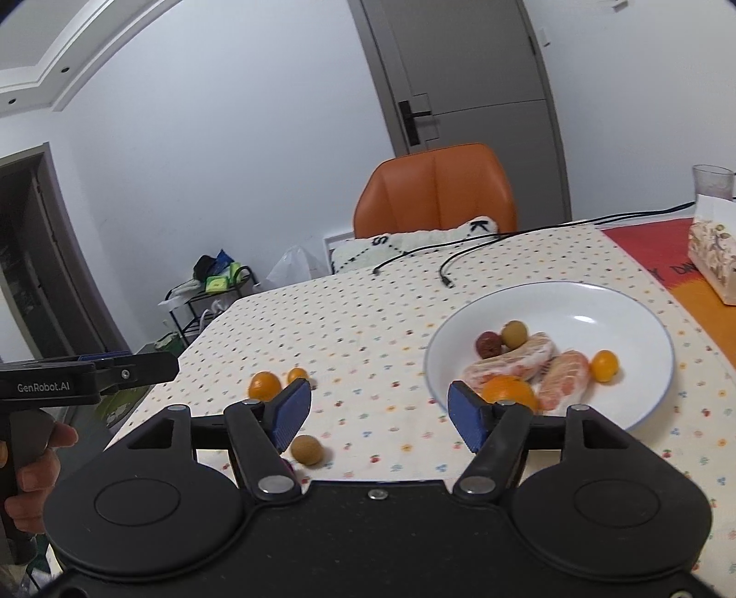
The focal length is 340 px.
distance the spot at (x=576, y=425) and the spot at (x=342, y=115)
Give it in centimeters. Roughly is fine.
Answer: 180 centimeters
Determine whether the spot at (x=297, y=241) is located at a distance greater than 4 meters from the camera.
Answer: no
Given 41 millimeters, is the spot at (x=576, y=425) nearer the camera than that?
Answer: no
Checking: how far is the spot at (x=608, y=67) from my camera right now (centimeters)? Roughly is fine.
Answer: 78 centimeters
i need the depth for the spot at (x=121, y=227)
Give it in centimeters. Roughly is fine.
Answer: 195 centimeters
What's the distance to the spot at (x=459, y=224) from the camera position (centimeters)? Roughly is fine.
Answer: 91 centimeters
